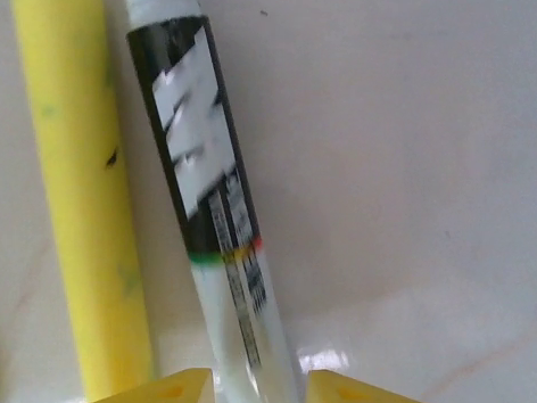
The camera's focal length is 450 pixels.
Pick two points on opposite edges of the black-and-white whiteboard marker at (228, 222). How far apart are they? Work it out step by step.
Real span ~ 1.5 cm
Edge pixels: (182, 234), (255, 216)
Apparent span = sqrt((255 - 182)**2 + (234 - 216)**2) = 75 px
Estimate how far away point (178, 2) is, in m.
0.08
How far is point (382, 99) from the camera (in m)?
0.09
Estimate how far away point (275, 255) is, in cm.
10.2
